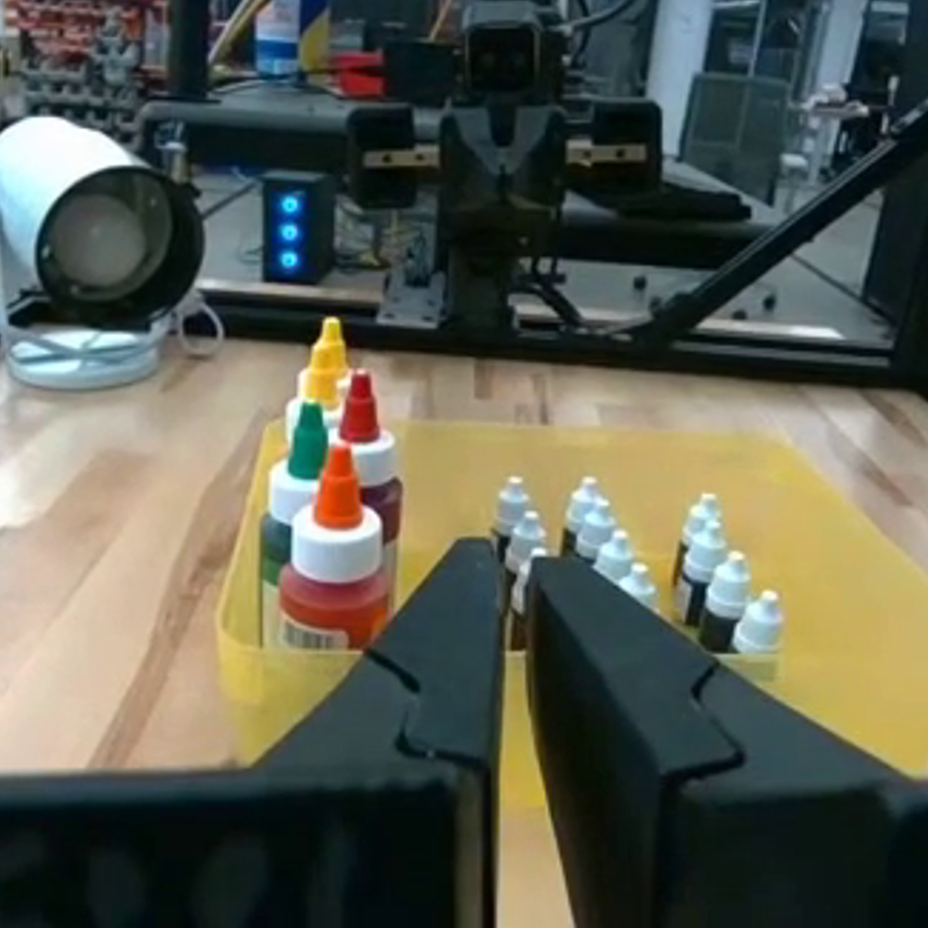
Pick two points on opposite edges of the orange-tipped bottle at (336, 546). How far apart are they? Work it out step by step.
Real span: about 2.6 cm
Endpoints: (292, 546), (381, 546)
Span in the image = 381 - 292 = 89 px
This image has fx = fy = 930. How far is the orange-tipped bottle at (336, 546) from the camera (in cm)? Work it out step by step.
Distance from the camera = focal length * real span / span in the image = 930 * 2.6 / 89 = 27.2 cm
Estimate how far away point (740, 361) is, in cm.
67.9
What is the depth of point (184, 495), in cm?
44.8
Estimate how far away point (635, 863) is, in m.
0.064
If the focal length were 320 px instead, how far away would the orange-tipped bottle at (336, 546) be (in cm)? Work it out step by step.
Distance from the camera = focal length * real span / span in the image = 320 * 2.6 / 89 = 9.3 cm
